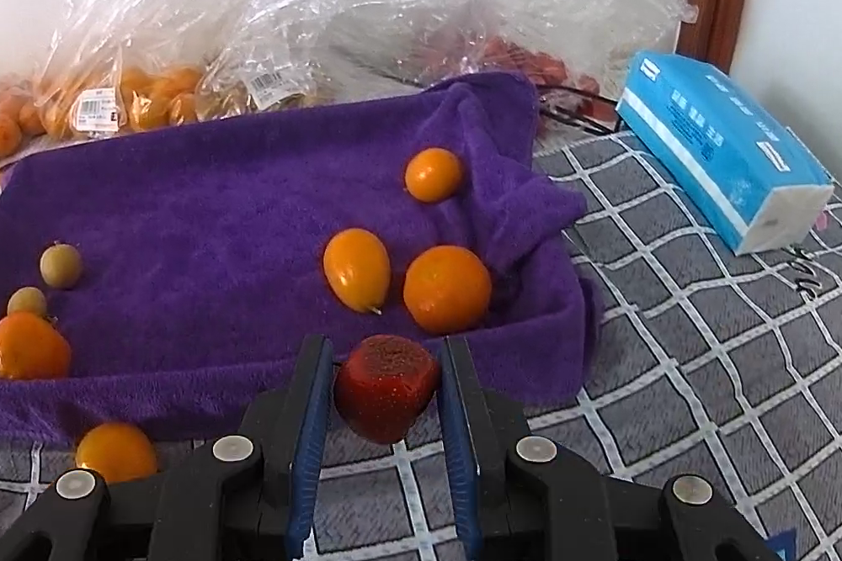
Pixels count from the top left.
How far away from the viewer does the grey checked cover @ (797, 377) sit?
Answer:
The camera is 19.4 centimeters from the grey checked cover @ (797, 377).
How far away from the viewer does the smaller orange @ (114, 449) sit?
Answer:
The camera is 16.9 centimeters from the smaller orange @ (114, 449).
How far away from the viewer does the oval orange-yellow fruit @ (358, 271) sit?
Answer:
The camera is 24.2 centimeters from the oval orange-yellow fruit @ (358, 271).
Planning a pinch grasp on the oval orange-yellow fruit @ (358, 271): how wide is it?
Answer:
Maybe 3.2 centimeters.
